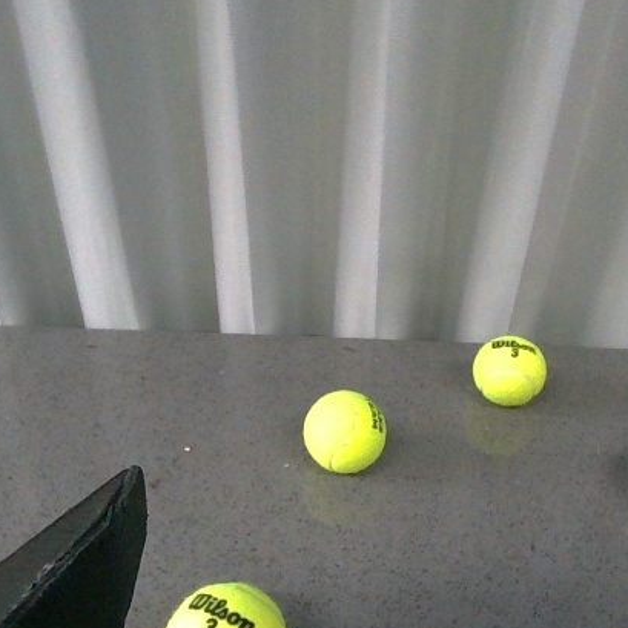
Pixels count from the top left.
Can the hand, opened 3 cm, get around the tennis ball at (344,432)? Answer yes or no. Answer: No
